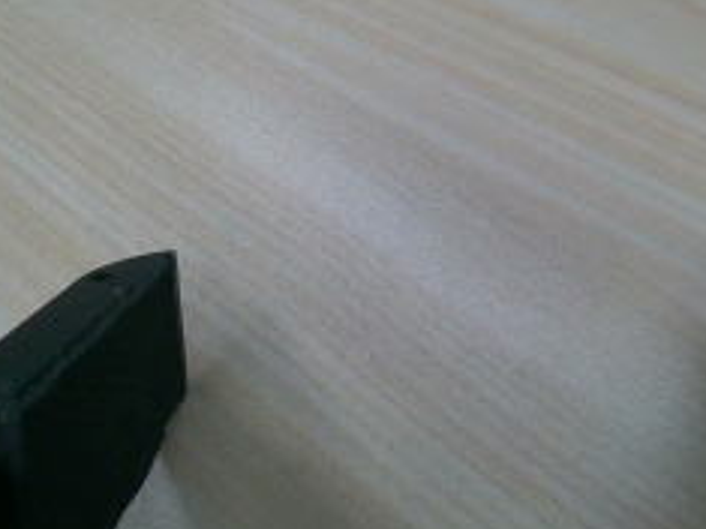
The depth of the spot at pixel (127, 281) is 7.7 cm.
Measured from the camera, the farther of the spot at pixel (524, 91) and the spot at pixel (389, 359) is the spot at pixel (524, 91).
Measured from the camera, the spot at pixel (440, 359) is 10.4 cm away.
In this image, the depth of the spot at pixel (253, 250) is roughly 11.5 cm.
